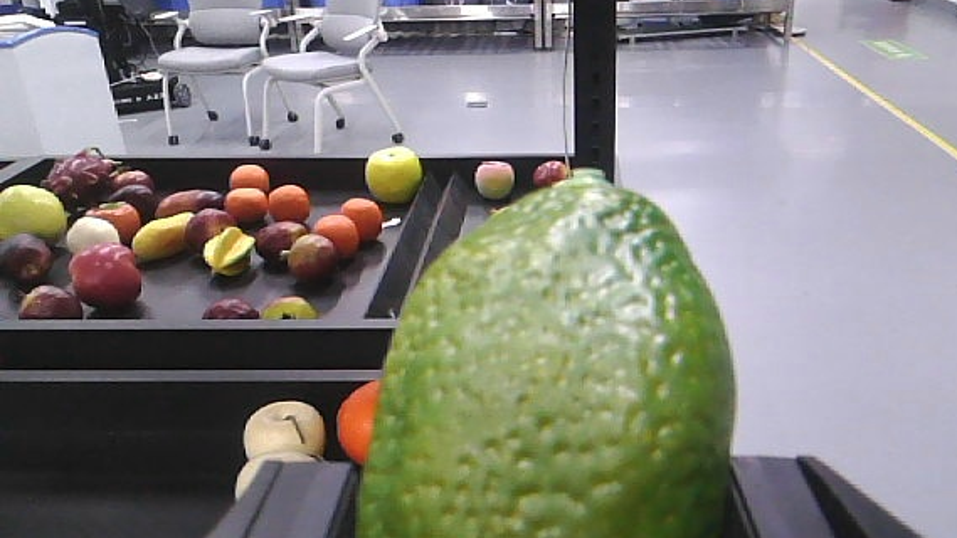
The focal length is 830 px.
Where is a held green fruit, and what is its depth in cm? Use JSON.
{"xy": [547, 458], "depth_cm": 9.7}
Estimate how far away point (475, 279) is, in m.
0.116
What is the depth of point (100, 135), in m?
3.514
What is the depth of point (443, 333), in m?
0.112
